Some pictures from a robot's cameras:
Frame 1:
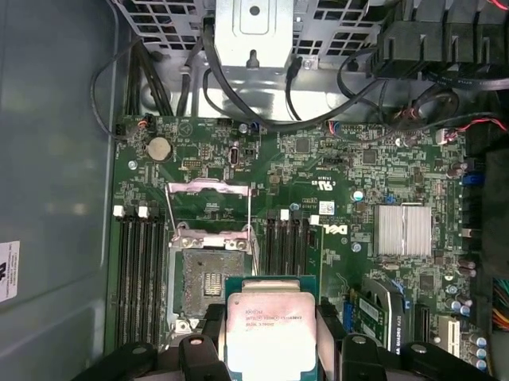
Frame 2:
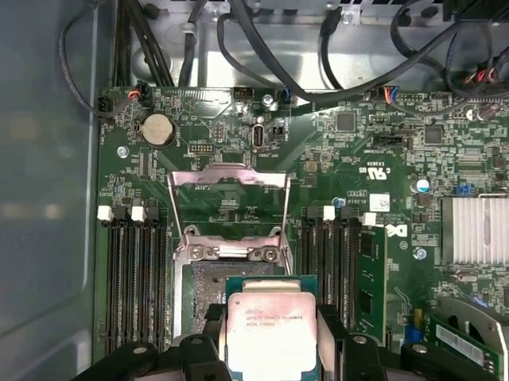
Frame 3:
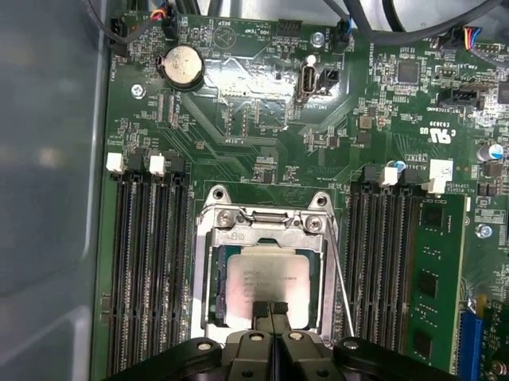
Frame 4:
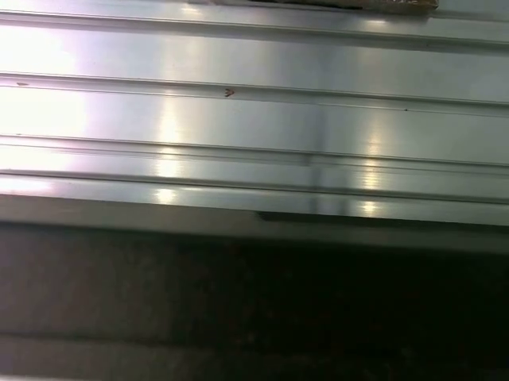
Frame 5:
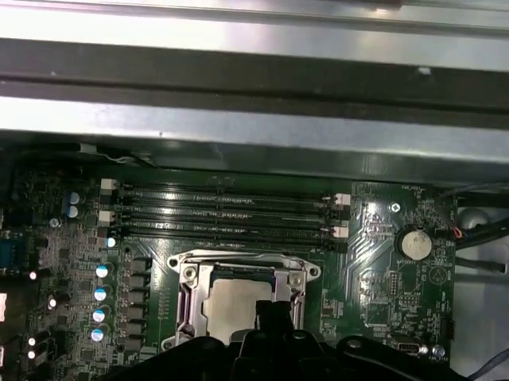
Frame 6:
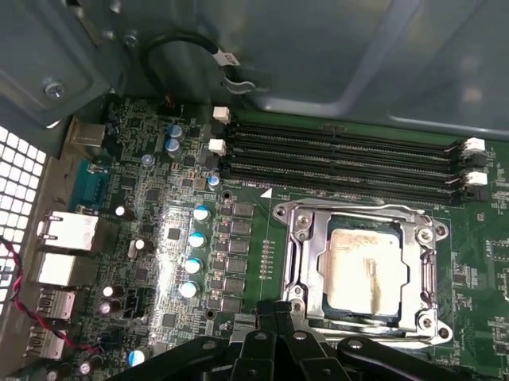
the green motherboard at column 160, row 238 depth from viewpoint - 7.0 inches
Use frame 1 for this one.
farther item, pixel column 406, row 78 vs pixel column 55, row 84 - pixel column 406, row 78
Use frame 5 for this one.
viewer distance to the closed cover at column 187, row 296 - 8.1 inches
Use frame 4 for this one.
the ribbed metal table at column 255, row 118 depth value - 8.2 inches
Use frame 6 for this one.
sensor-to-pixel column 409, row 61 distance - 5.7 inches
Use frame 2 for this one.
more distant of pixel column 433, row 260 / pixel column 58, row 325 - pixel column 433, row 260
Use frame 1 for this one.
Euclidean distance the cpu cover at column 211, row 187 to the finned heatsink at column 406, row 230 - 6.5 inches
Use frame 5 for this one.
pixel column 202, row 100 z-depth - 2.5 inches
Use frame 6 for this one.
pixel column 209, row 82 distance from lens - 7.0 inches
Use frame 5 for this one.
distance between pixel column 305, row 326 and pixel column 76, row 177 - 7.2 inches
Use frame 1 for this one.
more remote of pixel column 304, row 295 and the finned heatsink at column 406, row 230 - the finned heatsink at column 406, row 230
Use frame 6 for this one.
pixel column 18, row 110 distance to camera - 4.9 inches
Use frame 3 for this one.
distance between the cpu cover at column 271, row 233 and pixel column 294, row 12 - 5.1 inches
